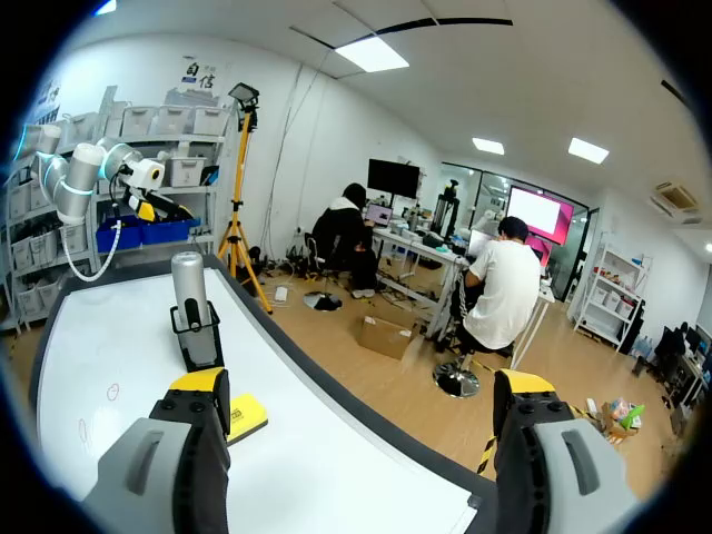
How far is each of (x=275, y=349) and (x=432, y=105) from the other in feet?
12.71

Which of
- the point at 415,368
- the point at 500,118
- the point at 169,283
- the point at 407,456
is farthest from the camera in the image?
the point at 500,118

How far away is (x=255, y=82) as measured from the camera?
1.76 meters

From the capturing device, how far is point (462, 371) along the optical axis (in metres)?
1.46

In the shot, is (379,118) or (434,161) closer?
(379,118)

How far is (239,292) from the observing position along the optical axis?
0.58 metres

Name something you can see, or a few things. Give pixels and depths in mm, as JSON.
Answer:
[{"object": "probe", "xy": [190, 293], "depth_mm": 236}]

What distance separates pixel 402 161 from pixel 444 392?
4121 millimetres

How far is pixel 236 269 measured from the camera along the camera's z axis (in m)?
2.10

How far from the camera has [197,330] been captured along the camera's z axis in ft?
0.83

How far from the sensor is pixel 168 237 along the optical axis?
4.418 feet

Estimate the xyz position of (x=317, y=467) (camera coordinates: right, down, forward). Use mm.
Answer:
(-55, 245, 214)

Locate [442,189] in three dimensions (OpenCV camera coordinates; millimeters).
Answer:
(2066, -2119, 5527)

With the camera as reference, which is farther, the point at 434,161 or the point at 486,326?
the point at 434,161

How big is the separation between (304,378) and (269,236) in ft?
8.62

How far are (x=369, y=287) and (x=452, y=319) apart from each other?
1.00 metres

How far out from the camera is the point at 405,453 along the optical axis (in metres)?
0.26

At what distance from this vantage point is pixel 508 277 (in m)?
1.04
